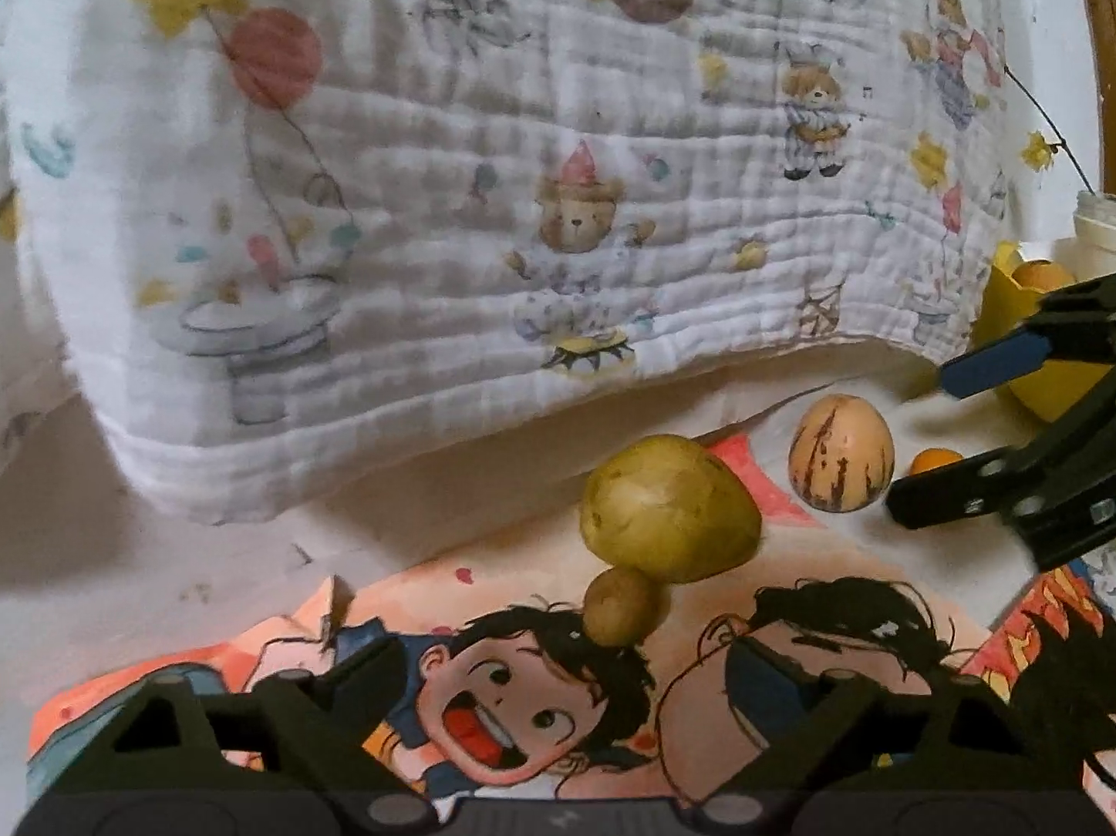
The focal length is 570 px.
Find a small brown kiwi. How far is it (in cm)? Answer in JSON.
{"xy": [622, 607], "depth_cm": 19.5}
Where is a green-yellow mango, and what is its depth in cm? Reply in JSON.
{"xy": [669, 507], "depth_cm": 19.3}
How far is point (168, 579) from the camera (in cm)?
18.0
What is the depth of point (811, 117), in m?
0.178
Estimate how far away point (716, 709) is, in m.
0.173
